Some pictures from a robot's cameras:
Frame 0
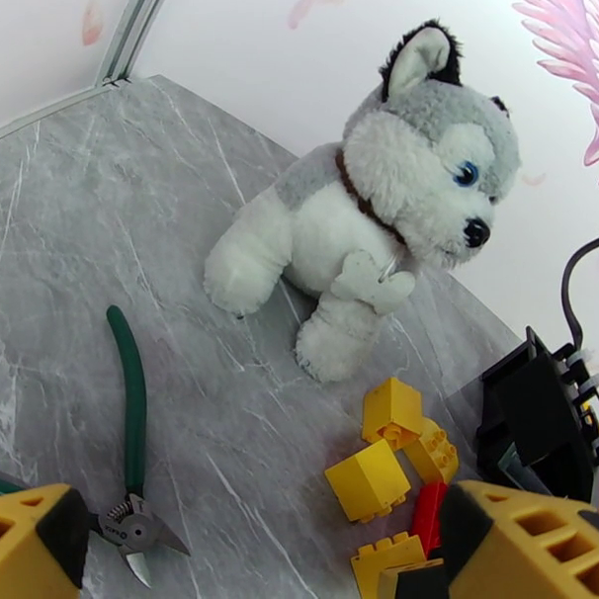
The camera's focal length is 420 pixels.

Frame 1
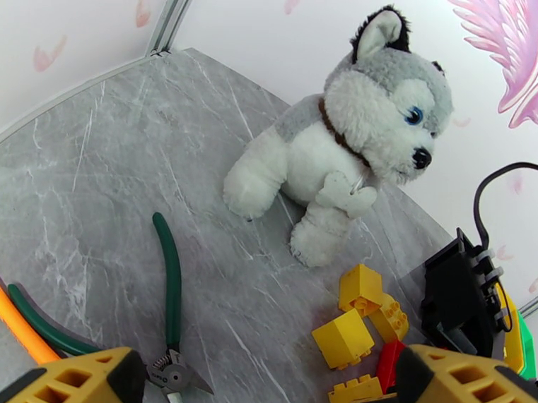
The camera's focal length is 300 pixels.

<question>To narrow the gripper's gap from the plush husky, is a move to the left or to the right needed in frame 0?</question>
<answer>right</answer>
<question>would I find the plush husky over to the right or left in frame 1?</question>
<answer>right</answer>
